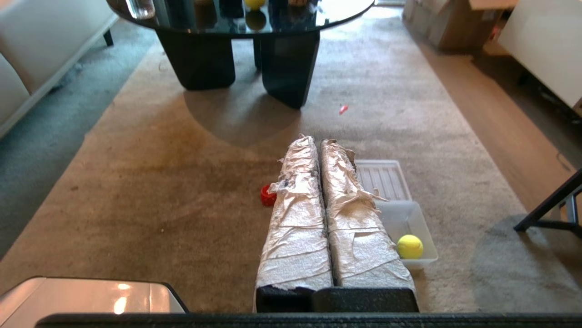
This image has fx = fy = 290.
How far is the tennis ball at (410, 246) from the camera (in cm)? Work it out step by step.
Actual span ≈ 6.3 cm
Opposite edges: (410, 234), (410, 258)
Apparent span = 258 - 234 = 24 px
Distance from the camera = focal length * actual span / apparent span = 290 * 6.3 / 24 = 76.1 cm
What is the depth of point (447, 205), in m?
0.952
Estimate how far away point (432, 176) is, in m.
1.033
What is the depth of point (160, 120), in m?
1.197
